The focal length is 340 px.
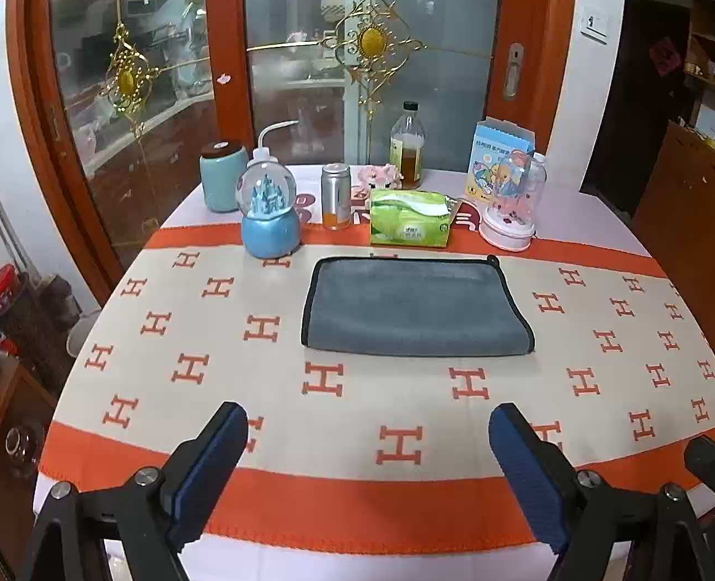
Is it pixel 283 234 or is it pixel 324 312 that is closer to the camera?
pixel 324 312

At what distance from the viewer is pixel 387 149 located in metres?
0.863

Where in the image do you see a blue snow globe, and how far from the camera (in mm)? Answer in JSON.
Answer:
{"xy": [270, 210], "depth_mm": 518}

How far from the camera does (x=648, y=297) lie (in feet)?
1.653

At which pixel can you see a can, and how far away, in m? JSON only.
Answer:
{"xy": [337, 197], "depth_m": 0.574}

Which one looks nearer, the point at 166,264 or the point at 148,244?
the point at 166,264

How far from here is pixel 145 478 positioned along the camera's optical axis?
6.5cm

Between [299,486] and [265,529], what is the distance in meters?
0.058

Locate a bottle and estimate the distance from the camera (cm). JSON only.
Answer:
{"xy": [407, 147], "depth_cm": 67.7}

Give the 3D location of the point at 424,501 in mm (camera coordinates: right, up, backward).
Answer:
(65, -206, -281)

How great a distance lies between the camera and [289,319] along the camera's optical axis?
455 mm

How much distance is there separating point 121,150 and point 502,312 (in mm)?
1168

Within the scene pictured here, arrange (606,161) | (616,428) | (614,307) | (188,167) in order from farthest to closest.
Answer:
(606,161) → (188,167) → (614,307) → (616,428)

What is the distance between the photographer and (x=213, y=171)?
60.6cm

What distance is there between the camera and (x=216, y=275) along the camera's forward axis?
0.520 m

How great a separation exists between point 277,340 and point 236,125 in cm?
64.7

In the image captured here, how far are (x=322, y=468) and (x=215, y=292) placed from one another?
12.42 inches

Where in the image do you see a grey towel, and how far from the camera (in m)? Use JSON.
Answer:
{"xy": [417, 310], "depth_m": 0.456}

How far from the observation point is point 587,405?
34.9cm

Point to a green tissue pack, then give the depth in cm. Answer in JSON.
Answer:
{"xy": [411, 219], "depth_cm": 54.2}

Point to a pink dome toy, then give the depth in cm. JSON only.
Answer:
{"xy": [513, 202], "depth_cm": 54.3}

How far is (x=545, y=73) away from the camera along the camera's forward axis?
0.627 metres

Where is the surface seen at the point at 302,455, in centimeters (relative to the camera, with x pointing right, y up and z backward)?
(-5.8, -16.9, -31.8)
